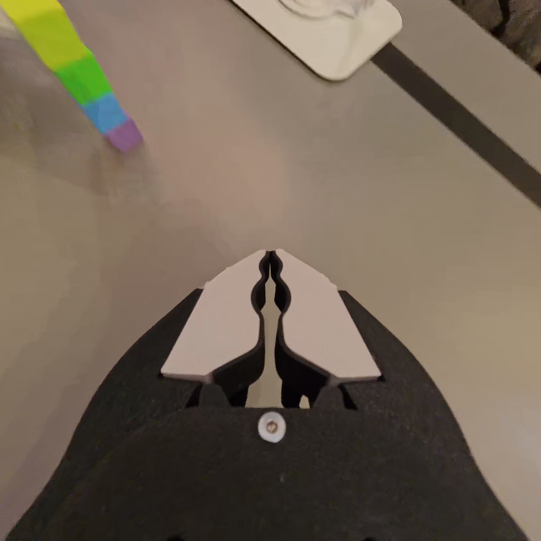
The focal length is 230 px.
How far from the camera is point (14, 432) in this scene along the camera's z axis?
16.2 centimetres

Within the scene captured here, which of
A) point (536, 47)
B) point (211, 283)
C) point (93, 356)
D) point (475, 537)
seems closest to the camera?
point (475, 537)

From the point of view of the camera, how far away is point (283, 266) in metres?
0.109

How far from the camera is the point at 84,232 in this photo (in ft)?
0.642

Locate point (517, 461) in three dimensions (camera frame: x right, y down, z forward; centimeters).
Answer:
(22.3, 17.2, 20.5)

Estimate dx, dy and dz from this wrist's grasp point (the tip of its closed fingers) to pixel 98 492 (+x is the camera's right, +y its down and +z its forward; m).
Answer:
(-0.031, 0.050, -0.103)

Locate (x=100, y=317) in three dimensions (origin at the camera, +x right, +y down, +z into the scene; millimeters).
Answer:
(-138, 39, 184)

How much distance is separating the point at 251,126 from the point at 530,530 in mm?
449

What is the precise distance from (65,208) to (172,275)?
0.110m

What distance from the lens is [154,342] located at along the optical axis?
72 millimetres

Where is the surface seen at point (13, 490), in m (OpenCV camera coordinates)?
(-0.175, 0.150, 0.155)

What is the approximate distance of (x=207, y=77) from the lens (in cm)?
24.4

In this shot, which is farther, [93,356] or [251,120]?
[251,120]

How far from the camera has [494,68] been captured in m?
0.306

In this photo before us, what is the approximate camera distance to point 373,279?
0.223 meters

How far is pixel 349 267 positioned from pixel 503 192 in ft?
0.719

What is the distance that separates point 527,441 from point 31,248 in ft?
1.542

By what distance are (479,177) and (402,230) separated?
129mm

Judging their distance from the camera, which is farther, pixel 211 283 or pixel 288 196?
pixel 288 196

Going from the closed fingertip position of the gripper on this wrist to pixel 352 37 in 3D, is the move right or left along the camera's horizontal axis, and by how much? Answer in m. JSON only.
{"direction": "right", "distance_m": 0.100}

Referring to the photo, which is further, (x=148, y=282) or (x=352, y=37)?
(x=352, y=37)

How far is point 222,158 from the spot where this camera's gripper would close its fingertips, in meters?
0.142

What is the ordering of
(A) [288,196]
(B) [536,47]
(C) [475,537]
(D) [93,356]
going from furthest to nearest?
(B) [536,47], (A) [288,196], (D) [93,356], (C) [475,537]

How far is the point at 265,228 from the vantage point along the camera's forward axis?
219mm

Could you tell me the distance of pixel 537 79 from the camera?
12.31 inches

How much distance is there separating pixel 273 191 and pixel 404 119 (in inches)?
7.43

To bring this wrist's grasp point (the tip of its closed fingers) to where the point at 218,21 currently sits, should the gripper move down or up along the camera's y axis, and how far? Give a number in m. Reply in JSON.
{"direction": "up", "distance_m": 0.275}
